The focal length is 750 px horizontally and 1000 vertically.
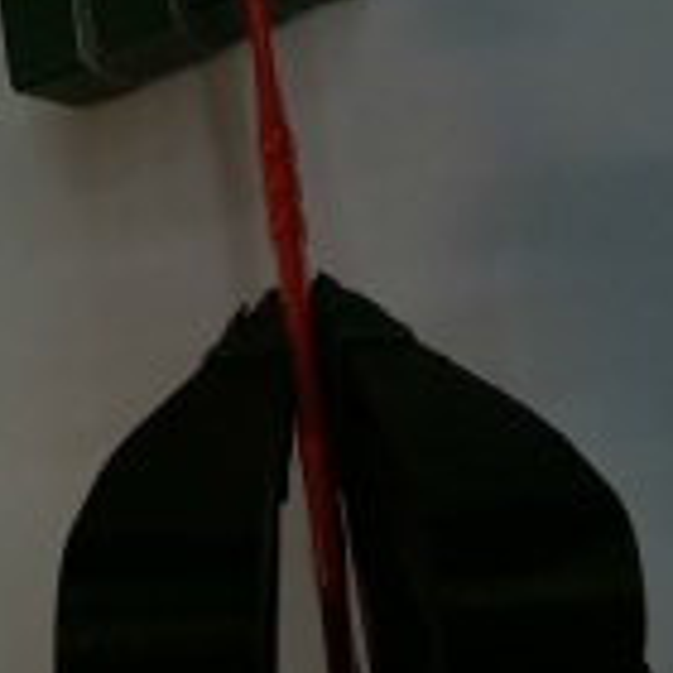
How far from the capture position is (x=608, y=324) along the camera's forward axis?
8.12 inches

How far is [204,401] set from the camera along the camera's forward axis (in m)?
0.096

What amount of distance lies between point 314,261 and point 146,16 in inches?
2.73

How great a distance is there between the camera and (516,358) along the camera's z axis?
210 mm

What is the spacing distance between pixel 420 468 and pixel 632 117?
0.478ft

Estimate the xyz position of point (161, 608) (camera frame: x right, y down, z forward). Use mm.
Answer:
(-16, 19, 70)

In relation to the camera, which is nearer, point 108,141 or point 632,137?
point 632,137

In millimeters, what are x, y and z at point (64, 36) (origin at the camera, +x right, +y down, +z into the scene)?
(-70, -58, 185)

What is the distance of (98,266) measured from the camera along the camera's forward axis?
0.740 ft

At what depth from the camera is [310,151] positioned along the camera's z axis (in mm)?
214

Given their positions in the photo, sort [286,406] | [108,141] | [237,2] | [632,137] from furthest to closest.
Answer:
[108,141] > [632,137] > [237,2] > [286,406]

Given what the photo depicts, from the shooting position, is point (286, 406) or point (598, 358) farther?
point (598, 358)

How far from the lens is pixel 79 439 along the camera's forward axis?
230 millimetres

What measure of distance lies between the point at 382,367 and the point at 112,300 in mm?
141

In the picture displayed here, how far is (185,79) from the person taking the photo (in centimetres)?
21.7

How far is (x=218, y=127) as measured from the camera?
0.217 meters

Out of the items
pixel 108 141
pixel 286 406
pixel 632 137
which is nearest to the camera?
pixel 286 406

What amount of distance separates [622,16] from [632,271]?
50 mm

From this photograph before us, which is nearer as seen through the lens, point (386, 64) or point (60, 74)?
point (60, 74)

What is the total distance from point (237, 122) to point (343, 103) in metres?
0.031

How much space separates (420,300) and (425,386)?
11.2 cm

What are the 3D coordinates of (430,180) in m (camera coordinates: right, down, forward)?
(0.026, -0.033, 0.210)

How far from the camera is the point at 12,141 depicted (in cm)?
22.7
